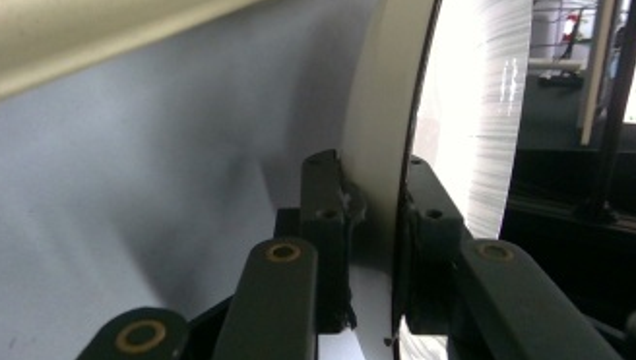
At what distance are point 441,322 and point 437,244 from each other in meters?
0.016

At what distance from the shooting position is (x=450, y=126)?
22.6 cm

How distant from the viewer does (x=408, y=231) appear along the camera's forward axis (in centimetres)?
8.0

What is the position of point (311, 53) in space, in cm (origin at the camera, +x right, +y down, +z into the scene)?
(-0.2, -4.2, 13.9)

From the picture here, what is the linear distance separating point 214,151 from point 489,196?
0.177 m

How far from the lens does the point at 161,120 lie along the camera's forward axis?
9.7 cm

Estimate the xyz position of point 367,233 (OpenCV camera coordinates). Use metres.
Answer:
(0.010, 0.011, 0.085)

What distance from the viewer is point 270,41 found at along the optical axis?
121 millimetres

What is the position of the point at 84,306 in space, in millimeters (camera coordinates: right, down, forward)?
(-50, 27, 91)

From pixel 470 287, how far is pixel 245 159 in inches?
3.02

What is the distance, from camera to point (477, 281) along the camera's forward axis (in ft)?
0.206

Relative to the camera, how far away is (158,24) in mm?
77

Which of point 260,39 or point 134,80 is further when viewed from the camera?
point 260,39

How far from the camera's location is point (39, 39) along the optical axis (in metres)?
0.070

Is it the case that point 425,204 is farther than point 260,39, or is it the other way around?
point 260,39

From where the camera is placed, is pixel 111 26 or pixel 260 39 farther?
pixel 260 39

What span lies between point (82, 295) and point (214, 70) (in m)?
0.059

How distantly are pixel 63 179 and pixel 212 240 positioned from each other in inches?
1.81

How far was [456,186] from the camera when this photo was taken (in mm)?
237

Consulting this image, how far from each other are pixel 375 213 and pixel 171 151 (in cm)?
5.1

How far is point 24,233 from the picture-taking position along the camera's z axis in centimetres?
7.8
